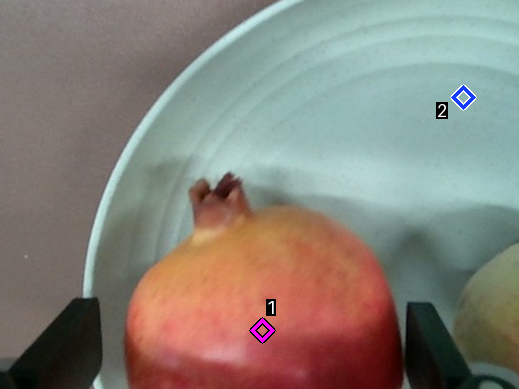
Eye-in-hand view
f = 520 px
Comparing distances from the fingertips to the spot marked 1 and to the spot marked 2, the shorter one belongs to the spot marked 1.
